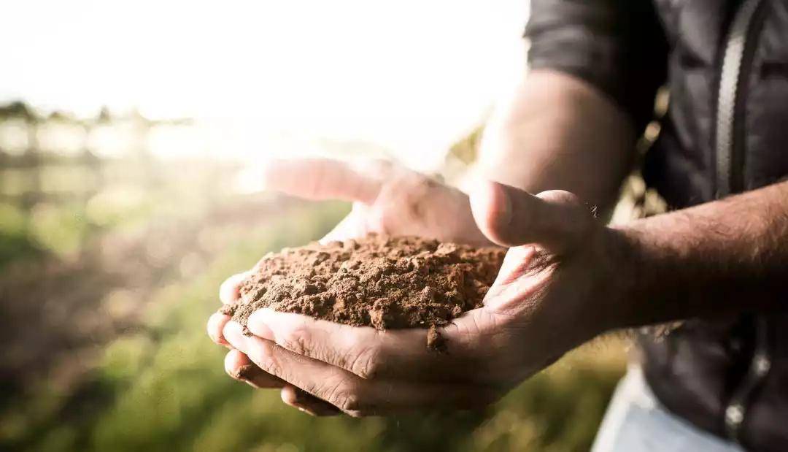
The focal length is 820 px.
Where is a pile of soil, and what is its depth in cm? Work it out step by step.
Position in the image: (373, 282)
Edges: (240, 288), (495, 274)
Apparent size = sqrt((495 - 240)^2 + (288 - 274)^2) = 255 px
Actual size: about 12.5 cm
Depth = focal length * actual size / apparent size = 820 * 12.5 / 255 = 40.2 cm
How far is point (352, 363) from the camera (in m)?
0.351
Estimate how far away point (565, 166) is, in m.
0.473
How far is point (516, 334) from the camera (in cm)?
36.0
